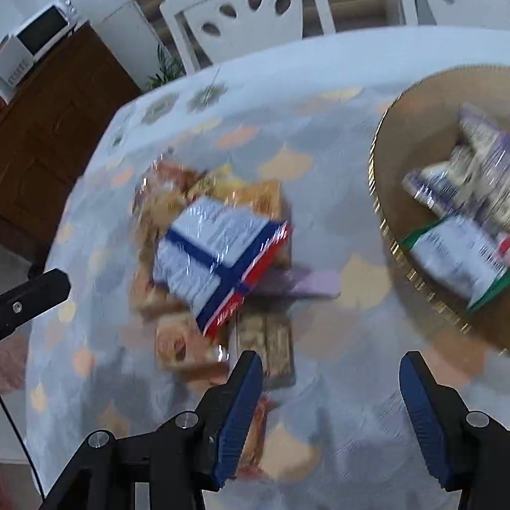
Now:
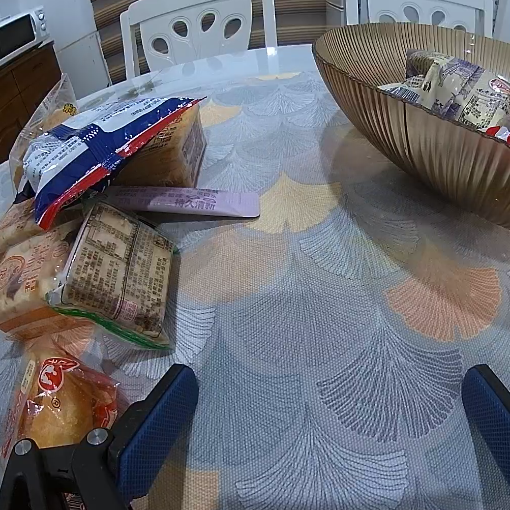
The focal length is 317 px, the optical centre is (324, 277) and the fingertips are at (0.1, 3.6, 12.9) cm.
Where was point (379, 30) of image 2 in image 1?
[433, 92]
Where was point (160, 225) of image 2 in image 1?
[274, 305]
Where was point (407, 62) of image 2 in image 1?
[455, 128]
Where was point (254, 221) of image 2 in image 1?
[336, 299]
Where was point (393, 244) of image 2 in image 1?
[424, 323]
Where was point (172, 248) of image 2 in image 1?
[286, 323]
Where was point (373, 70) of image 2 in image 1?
[422, 141]
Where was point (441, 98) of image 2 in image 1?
[477, 193]
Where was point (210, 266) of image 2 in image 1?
[311, 333]
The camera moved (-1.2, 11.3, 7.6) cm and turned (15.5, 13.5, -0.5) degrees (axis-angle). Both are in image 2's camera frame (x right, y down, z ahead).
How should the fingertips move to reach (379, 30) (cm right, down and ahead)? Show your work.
In image 1: (433, 92)
Lens distortion: too large to triangulate
Depth by eye ≈ 20.6 cm
Right of the camera ≈ 4.7 cm
Down from the camera ≈ -21.0 cm
From the fingertips = (right, down, depth) - fingertips = (4.7, -21.0, 20.6) - (0.1, 3.6, 12.9) = (4.6, -24.6, 7.7) cm
Between the fingers? no
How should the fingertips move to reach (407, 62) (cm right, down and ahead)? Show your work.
In image 1: (455, 128)
Lens distortion: too large to triangulate
Depth by eye ≈ 19.8 cm
Right of the camera ≈ 6.4 cm
Down from the camera ≈ -16.7 cm
From the fingertips = (right, down, depth) - fingertips = (6.4, -16.7, 19.8) - (0.1, 3.6, 12.9) = (6.3, -20.3, 6.9) cm
Between the fingers? no
